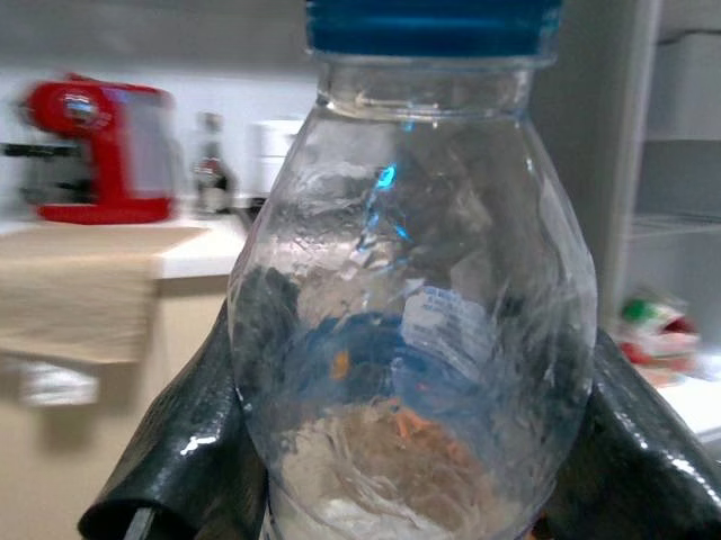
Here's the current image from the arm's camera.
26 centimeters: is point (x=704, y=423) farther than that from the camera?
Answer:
yes
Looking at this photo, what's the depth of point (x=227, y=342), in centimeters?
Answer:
Somewhere near 6.9 centimeters.
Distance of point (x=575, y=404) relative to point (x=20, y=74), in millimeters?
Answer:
They're about 1273 millimeters apart.
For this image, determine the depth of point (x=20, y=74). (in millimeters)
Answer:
Its depth is about 984 millimeters.
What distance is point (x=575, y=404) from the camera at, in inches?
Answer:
The depth is 2.5 inches.
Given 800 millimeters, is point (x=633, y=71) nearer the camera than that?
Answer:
yes
